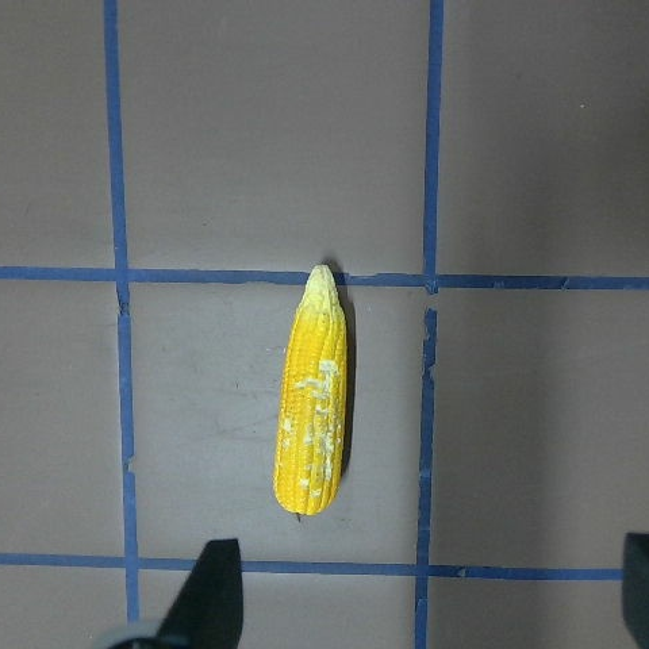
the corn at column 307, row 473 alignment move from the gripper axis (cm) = left by 6.6, then down by 8.2
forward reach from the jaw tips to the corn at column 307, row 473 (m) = 0.286
